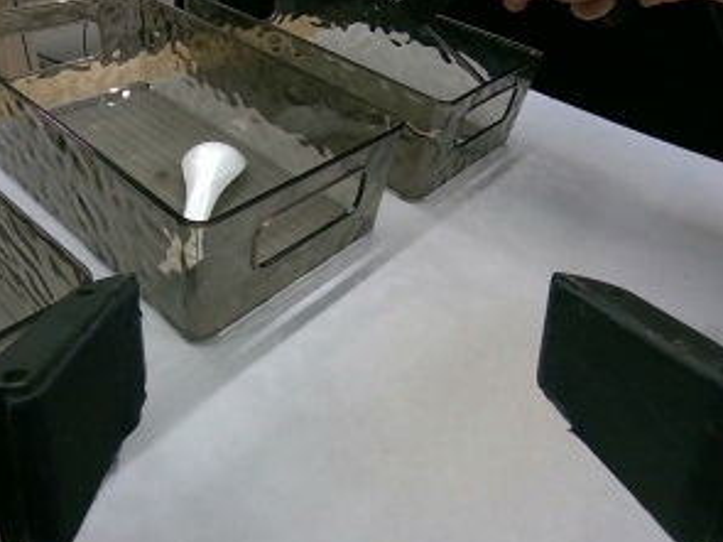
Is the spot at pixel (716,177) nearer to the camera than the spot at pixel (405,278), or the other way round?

the spot at pixel (405,278)

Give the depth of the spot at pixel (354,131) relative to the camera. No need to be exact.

~326 millimetres

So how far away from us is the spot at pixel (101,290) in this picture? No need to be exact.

~84 millimetres

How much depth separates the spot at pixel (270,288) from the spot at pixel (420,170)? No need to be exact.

~87 millimetres

